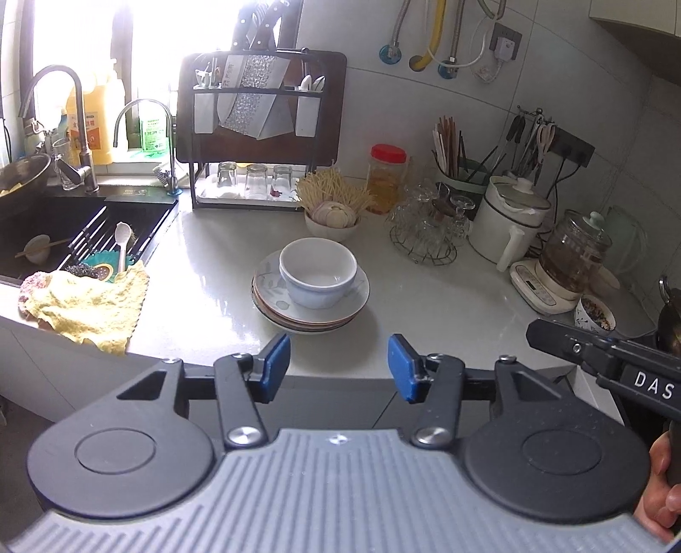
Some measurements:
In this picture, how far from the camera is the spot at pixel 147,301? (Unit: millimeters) The spot at pixel 147,301 sits about 478 mm away.
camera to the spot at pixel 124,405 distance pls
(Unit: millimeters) Its depth is about 60 mm.
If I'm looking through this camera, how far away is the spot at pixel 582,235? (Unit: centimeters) Its depth is about 56.0 cm.
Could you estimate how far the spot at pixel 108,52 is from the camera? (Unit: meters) 0.633 m.
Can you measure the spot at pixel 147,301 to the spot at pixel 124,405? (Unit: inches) Best guess: 19.7 in.
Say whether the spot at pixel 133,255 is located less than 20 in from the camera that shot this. No
